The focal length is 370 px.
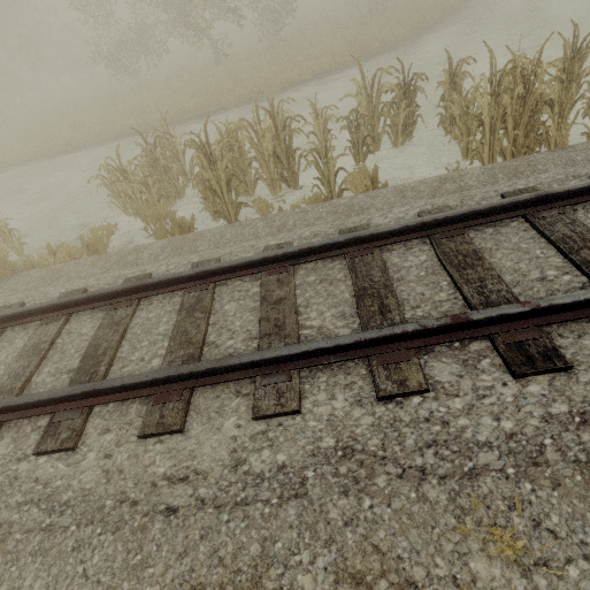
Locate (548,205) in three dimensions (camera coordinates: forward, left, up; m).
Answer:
(3.99, -2.73, 0.97)

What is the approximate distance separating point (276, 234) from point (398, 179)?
3.41 m

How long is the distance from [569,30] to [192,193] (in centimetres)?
1368

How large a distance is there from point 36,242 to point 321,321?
9169mm

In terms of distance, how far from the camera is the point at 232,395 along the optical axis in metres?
3.18

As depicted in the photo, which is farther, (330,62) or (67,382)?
(330,62)

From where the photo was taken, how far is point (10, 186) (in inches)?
579

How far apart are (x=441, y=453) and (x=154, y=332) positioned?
308 cm

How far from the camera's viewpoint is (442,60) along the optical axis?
1331 cm

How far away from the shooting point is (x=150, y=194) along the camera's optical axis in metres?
7.59

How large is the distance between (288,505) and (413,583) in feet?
2.88

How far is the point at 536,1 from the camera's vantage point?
56.2 ft

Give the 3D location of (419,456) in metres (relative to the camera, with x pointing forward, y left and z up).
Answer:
(2.51, -0.85, -1.10)

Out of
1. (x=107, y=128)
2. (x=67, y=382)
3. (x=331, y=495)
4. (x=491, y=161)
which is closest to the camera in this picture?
(x=331, y=495)

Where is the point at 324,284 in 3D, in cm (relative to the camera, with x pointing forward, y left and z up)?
(401, -33, 11)

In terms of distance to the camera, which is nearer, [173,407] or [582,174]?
[173,407]

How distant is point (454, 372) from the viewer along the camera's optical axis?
2839 millimetres

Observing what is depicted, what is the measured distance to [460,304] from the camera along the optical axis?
132 inches

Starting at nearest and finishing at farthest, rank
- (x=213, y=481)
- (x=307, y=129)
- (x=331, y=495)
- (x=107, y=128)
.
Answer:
(x=331, y=495)
(x=213, y=481)
(x=307, y=129)
(x=107, y=128)

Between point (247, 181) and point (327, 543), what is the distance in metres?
6.97

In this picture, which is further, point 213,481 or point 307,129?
point 307,129

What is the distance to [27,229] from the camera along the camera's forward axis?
410 inches

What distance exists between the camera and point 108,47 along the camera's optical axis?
20.9 m
